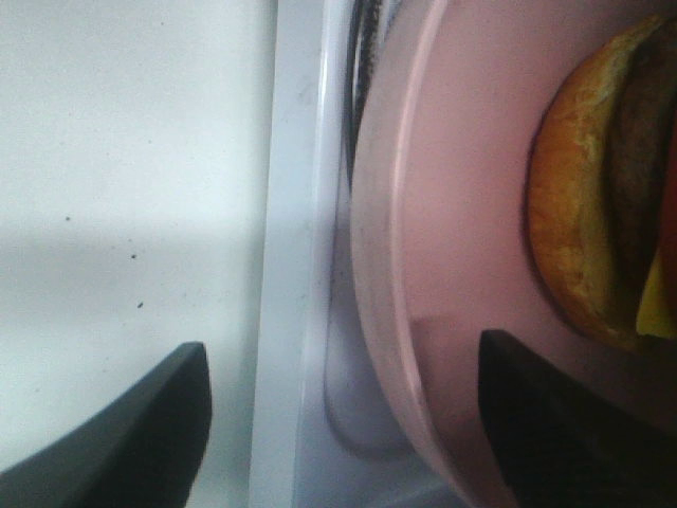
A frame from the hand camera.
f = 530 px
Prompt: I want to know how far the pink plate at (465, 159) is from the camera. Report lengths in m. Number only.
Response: 0.161

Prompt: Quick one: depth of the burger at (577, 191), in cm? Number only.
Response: 16.4

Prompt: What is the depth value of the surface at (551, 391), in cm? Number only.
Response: 9.5

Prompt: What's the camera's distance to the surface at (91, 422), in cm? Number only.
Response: 8.0

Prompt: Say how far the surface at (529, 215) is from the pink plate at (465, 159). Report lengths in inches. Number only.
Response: 1.4

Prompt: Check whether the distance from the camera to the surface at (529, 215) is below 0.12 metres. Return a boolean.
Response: False

